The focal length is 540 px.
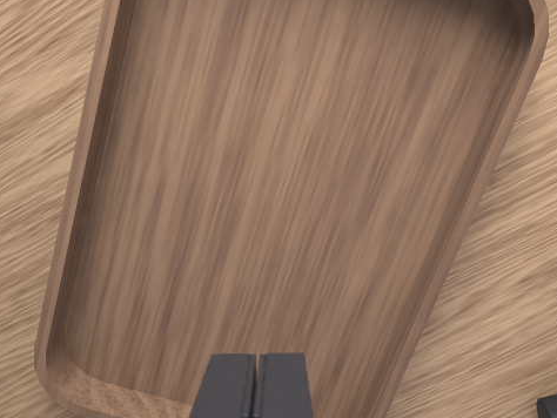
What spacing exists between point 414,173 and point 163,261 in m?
0.132

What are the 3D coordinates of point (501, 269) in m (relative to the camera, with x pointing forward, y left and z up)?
(0.272, -0.114, -0.031)

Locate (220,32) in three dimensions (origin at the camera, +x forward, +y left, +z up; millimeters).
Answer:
(238, 26, 78)

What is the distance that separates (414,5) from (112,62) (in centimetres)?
13.2

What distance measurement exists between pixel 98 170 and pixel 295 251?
0.103m

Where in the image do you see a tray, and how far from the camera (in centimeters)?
[279,154], 25.5 centimeters

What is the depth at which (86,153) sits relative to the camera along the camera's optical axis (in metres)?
0.238

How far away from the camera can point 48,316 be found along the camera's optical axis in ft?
0.876

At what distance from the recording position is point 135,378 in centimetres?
30.2

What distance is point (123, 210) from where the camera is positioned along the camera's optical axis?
0.883 feet

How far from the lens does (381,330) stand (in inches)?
11.19

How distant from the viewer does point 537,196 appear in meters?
0.258

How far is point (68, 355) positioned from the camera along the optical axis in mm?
299

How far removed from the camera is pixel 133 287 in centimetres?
28.3
